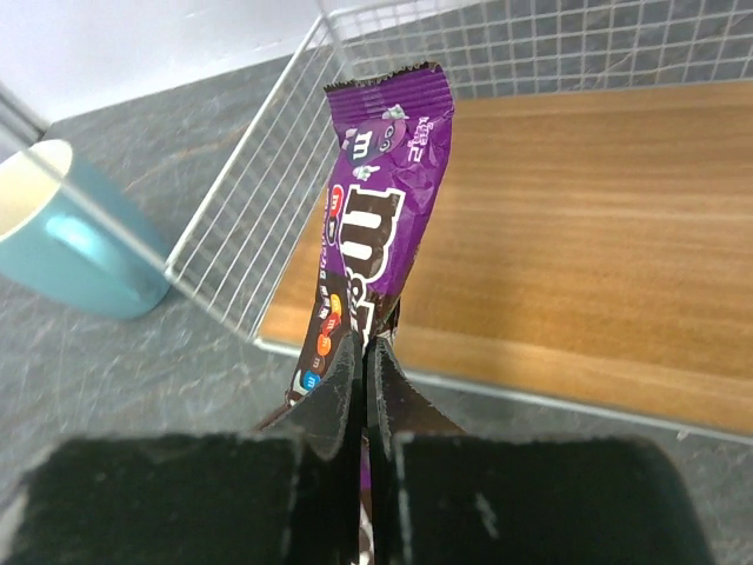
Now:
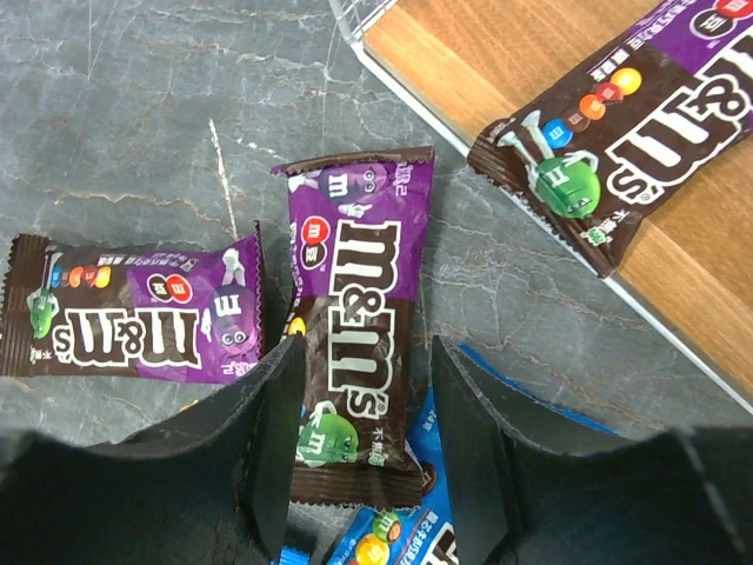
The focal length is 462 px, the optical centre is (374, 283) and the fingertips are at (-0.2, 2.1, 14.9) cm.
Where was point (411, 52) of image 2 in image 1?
[292, 325]
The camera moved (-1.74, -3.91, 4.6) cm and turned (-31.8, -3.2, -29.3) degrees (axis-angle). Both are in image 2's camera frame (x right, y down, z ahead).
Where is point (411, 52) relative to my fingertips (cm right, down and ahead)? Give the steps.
Match in image 1: (292, 325)
Lens distortion: small
With the camera's turn undone = (292, 325) rotated by (31.8, 3.2, 29.3) degrees = (369, 17)
Parallax in x = 369 − 411 = -42 px
Pixels from centre = 369 − 374 = -5 px
Depth = (focal length × move right − pixels from centre × move ahead) / parallax = (462 × (-1.74) − (-5) × 4.6) / (-42) = (-803.88 − (-23)) / (-42) = -780.88 / (-42) = 18.6 cm
Right of the camera = (x − centre x) × depth / focal length = (411 − 374) × 18.6 / 462 = 1.5 cm
Down from the camera = (y − centre y) × depth / focal length = (52 − 283) × 18.6 / 462 = -9.3 cm
Offset = (right, down, depth) − fingertips = (1.5, -9.3, 18.6) − (-0.2, 2.1, 14.9) = (1.7, -11.4, 3.7) cm
Between the fingers? no
